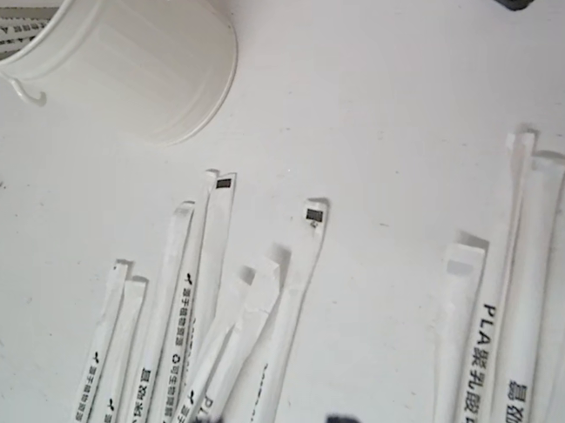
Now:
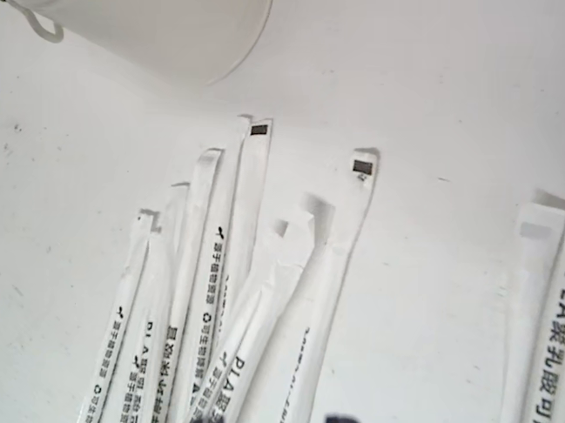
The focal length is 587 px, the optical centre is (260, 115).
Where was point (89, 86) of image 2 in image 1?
[70, 145]
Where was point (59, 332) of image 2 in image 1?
[38, 378]
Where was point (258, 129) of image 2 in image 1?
[223, 182]
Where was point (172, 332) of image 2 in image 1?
[146, 375]
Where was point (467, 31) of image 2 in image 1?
[401, 93]
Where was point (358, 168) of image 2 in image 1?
[310, 216]
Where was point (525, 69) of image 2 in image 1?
[450, 125]
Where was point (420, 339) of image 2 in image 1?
[364, 370]
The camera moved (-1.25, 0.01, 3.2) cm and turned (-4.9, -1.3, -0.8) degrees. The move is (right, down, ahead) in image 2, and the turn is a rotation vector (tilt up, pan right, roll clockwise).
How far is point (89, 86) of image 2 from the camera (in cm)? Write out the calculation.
In image 1: (70, 145)
Lens distortion: small
Without the rotation = (70, 145) rotated by (4.9, 1.3, 0.8) degrees = (85, 92)
Shift in y = 92 - 86 = 6 px, too small to triangulate
Estimated depth ~ 37.9 cm
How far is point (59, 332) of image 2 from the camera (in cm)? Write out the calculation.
In image 1: (38, 378)
Lens distortion: small, but non-square pixels can throw off triangulation
Estimated depth ~ 33.3 cm
